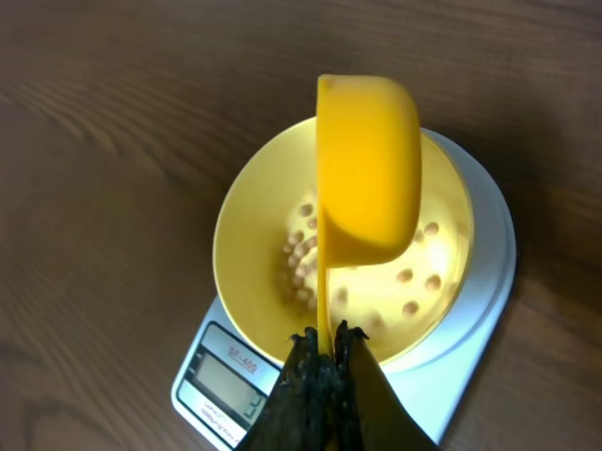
Query: How distant is the spot at (148, 246) from the spot at (353, 234)? (in cm) Round it. Just the number.
Result: 27
Query: how far apart the spot at (69, 302) and the spot at (553, 278)
(in cm) Round it. Just the number.
Result: 36
Query: What is the depth value of the spot at (69, 302)? (in cm) Round it. Just the number.
Result: 35
Query: depth from camera for the spot at (553, 278)
(in cm) Round it. Just the number.
Result: 21
Query: Let me know the depth of the spot at (92, 192). (in cm) Round it. Just the number.
Result: 39
Query: What distance is the spot at (146, 249) from the camera at? (in cm) Round it. Just the number.
Result: 33
Query: What depth does the camera see the spot at (353, 234) at? (in cm) Round it. Just the number.
Result: 10
Query: How far from the camera would you say the spot at (351, 159) is? (in cm) Round it. Just the number.
Result: 10
